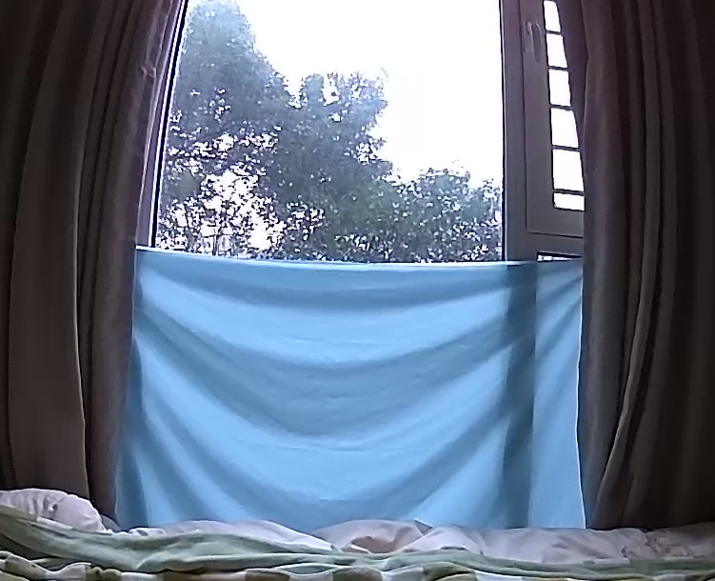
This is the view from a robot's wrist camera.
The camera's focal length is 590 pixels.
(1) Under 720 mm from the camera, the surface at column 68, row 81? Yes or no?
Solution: no
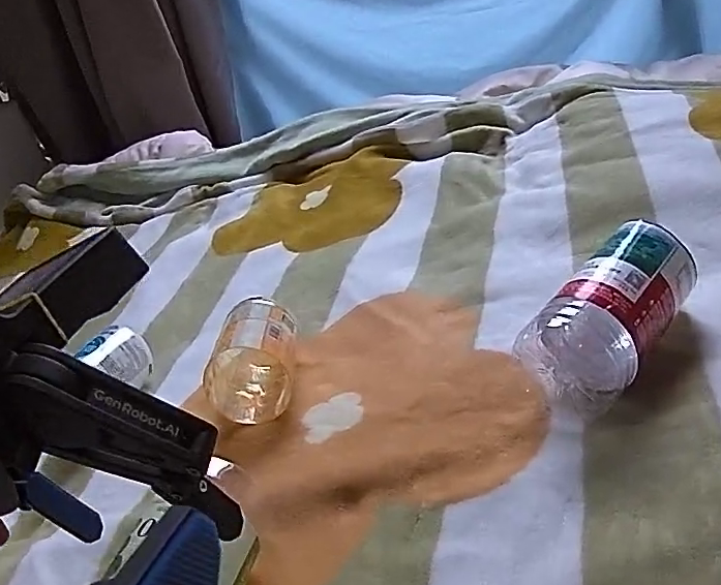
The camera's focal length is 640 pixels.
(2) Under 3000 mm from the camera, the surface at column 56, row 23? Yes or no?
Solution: yes
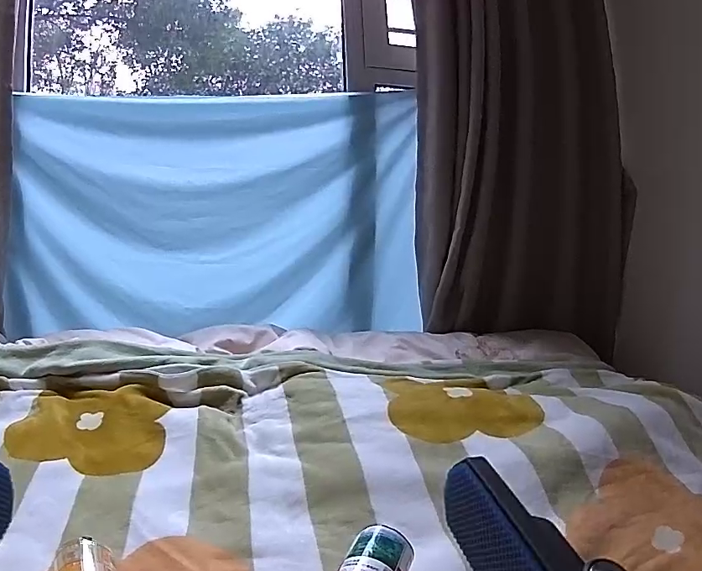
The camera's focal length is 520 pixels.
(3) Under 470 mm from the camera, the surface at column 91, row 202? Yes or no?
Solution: no
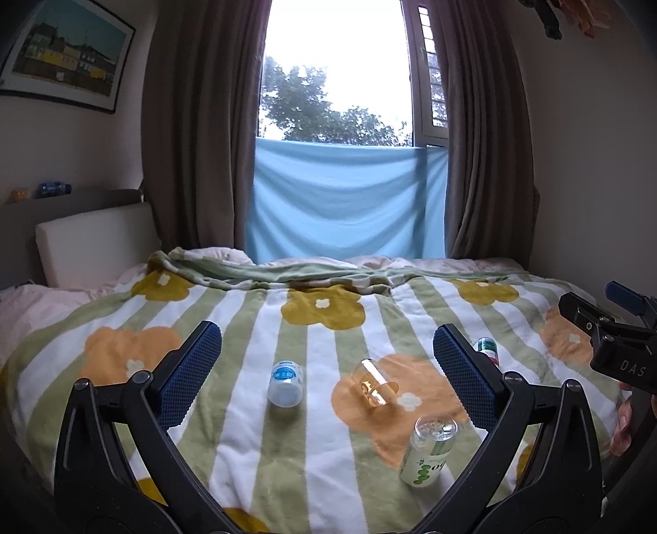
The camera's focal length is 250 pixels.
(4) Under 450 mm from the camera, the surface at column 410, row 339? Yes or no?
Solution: no
